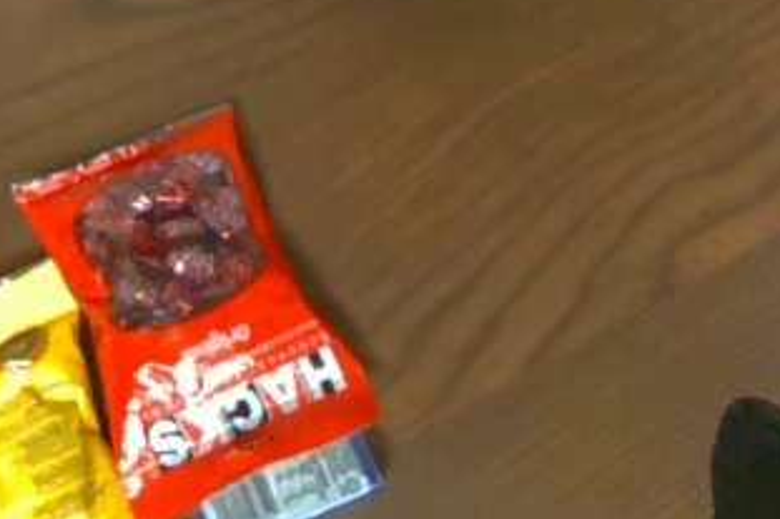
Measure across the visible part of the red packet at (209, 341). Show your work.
True span ~ 16.0 cm
Edge pixels: (132, 144), (259, 468)
Span in the image = sqrt((259 - 132)**2 + (468 - 144)**2) = 348 px
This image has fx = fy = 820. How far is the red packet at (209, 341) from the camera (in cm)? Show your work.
Distance = focal length * true span / span in the image = 820 * 16.0 / 348 = 37.7 cm
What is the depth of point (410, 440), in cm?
36.1
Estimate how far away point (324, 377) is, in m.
0.354
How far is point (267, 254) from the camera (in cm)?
36.7
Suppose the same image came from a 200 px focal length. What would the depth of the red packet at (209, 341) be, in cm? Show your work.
Distance = focal length * true span / span in the image = 200 * 16.0 / 348 = 9.2 cm
